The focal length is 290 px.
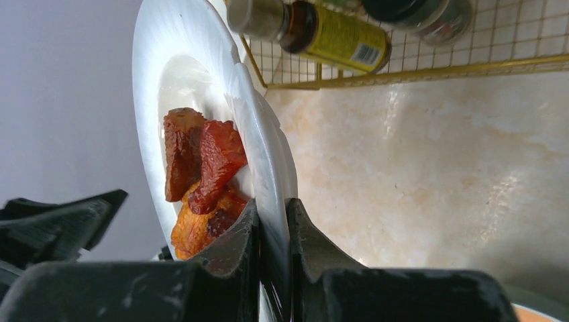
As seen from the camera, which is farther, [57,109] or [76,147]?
[76,147]

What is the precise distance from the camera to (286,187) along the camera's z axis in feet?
0.379

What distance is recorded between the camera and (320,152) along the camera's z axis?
15.63 inches

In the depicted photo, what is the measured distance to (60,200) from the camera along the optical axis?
0.606 m

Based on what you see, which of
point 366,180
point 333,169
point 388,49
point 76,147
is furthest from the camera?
point 76,147

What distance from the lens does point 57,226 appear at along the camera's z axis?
0.267m

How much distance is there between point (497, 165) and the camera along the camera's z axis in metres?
0.248

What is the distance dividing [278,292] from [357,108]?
0.283 metres

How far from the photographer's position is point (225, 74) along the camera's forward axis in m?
0.119

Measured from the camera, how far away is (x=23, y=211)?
11.97 inches

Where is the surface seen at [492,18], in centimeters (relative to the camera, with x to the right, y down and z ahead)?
(16.9, -11.7, 23.3)

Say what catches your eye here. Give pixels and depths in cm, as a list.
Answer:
- food (206, 161): 16.7 cm

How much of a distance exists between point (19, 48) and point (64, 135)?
163 mm

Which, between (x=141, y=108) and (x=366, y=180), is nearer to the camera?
(x=141, y=108)

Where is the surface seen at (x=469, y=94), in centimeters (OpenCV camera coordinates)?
(16.4, -6.1, 25.5)

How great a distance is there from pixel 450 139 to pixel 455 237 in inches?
3.82

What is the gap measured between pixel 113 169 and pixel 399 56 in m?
0.637

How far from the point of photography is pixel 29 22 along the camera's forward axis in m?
0.491
